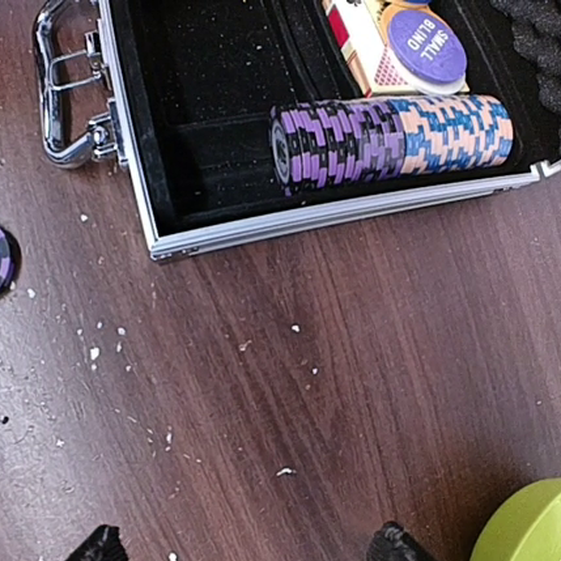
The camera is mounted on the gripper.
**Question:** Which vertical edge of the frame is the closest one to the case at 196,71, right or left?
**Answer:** Left

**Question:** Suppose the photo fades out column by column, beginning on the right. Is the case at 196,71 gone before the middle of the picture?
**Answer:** No

